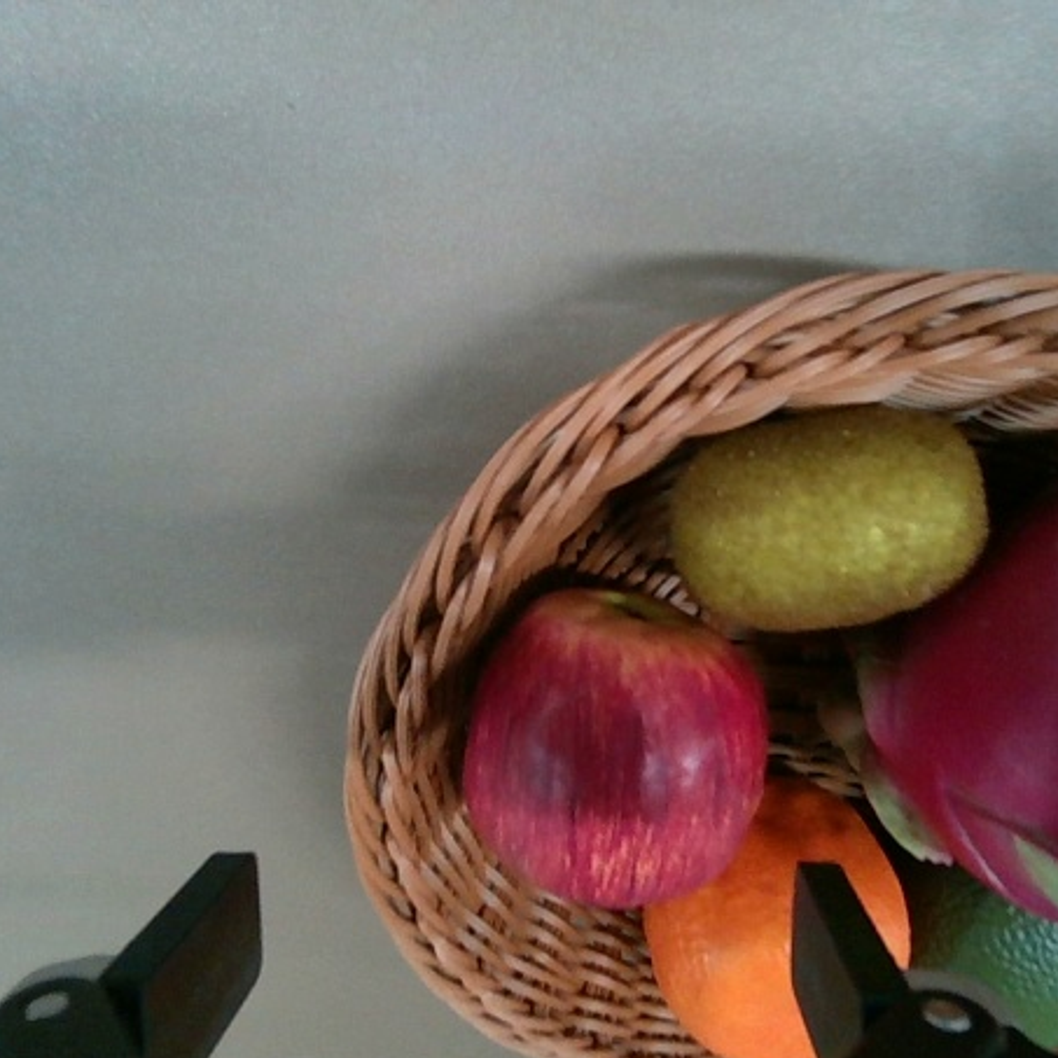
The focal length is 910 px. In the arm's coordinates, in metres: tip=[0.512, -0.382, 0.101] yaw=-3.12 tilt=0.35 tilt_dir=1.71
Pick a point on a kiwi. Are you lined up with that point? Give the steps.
Kiwi: at (830, 517)
Where the gripper would land: (528, 813)
Offset right in the picture ≈ 0.062 m
Offset up in the picture ≈ 0.060 m
Picture right, in the arm's axes = (cos(yaw), sin(yaw)) = (cos(-3.12), sin(-3.12)) = (-1.000, -0.022)
Picture up, in the arm's axes = (-sin(yaw), cos(yaw)) = (0.022, -1.000)
Move = offset right · picture right + offset up · picture up = 0.062 · (-1.000, -0.022) + 0.060 · (0.022, -1.000) = (-0.061, -0.061) m
Target = tip + move = (0.512, -0.382) + (-0.061, -0.061) = (0.451, -0.443) m
Distance to move = √((-0.061)² + (-0.061)²) = 0.086 m
Lined up (within 0.02 m)? 0.086 ≥ 0.02, so no
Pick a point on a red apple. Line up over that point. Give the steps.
Red apple: at (615, 746)
Where the gripper would land: (528, 813)
Offset right in the picture ≈ 0.018 m
Offset up in the picture ≈ 0.016 m
Picture right, in the arm's axes = (cos(yaw), sin(yaw)) = (cos(-3.12), sin(-3.12)) = (-1.000, -0.022)
Picture up, in the arm's axes = (-sin(yaw), cos(yaw)) = (0.022, -1.000)
Move = offset right · picture right + offset up · picture up = 0.018 · (-1.000, -0.022) + 0.016 · (0.022, -1.000) = (-0.018, -0.016) m
Target = tip + move = (0.512, -0.382) + (-0.018, -0.016) = (0.494, -0.398) m
Distance to move = √((-0.018)² + (-0.016)²) = 0.024 m
Lined up before moving (within 0.02 m)? 0.024 ≥ 0.02, so no
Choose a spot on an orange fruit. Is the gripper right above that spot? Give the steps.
Orange fruit: at (764, 949)
Where the gripper would land: (528, 813)
Offset right in the picture ≈ 0.056 m
Offset up in the picture ≈ -0.052 m
Picture right, in the arm's axes = (cos(yaw), sin(yaw)) = (cos(-3.12), sin(-3.12)) = (-1.000, -0.022)
Picture up, in the arm's axes = (-sin(yaw), cos(yaw)) = (0.022, -1.000)
Move = offset right · picture right + offset up · picture up = 0.056 · (-1.000, -0.022) + (-0.052) · (0.022, -1.000) = (-0.057, 0.051) m
Target = tip + move = (0.512, -0.382) + (-0.057, 0.051) = (0.455, -0.331) m
Distance to move = √((-0.057)² + 0.051²) = 0.076 m
Lined up (within 0.02 m)? 0.076 ≥ 0.02, so no
